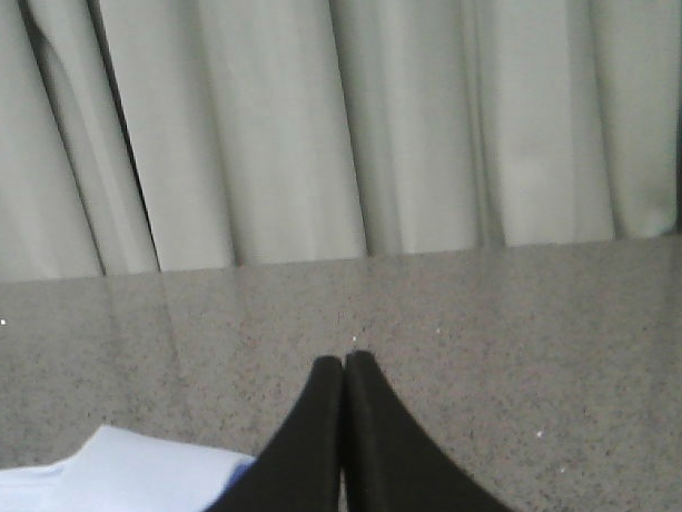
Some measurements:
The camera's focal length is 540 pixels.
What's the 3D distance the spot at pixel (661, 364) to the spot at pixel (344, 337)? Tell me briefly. Just about 10 inches.
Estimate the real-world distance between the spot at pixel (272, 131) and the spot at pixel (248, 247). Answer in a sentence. It's about 6 inches.
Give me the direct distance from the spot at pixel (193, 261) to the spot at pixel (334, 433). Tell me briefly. 25 inches
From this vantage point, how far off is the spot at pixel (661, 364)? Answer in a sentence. The depth is 15 inches.
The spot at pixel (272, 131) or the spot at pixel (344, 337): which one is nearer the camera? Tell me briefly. Should be the spot at pixel (344, 337).
